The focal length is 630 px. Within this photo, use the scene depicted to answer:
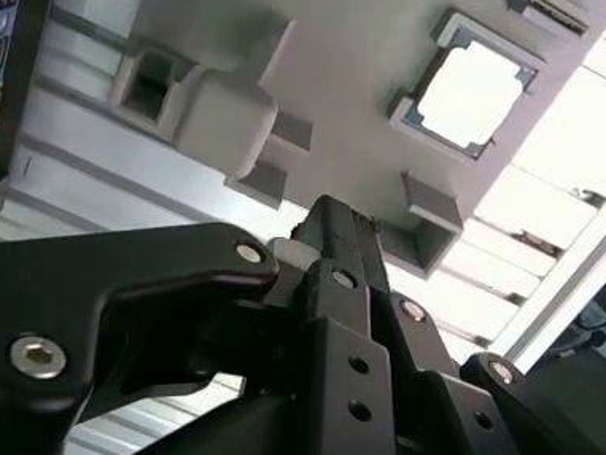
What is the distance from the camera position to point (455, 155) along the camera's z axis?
349mm

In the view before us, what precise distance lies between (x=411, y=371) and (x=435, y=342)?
14mm

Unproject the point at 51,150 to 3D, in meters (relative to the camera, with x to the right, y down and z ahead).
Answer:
(-0.152, -0.046, 0.381)

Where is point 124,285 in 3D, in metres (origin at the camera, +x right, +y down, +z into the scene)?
(-0.025, 0.008, 0.088)

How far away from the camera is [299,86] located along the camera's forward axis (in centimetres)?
34.7

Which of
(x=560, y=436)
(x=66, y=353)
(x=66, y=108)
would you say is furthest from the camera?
(x=66, y=108)

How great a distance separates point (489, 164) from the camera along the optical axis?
361mm

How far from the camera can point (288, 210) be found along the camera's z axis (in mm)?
390

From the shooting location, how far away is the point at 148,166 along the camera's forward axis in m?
0.382

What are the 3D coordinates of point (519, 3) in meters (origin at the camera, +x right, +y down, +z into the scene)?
(0.104, -0.107, 0.310)

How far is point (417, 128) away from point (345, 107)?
4.1 cm

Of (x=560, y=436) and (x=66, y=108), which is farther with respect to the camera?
(x=66, y=108)

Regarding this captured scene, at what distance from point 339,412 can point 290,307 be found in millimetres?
34

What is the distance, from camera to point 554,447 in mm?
98

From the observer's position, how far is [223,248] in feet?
0.357

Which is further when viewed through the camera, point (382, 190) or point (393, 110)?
point (382, 190)

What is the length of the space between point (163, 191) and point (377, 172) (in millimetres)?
131

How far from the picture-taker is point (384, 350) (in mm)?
99

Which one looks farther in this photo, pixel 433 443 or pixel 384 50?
pixel 384 50

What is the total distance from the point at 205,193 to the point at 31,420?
326 mm

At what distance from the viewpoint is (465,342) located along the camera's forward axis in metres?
0.428

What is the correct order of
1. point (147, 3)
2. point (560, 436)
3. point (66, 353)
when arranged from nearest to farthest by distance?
point (66, 353) < point (560, 436) < point (147, 3)

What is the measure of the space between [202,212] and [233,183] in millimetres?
68
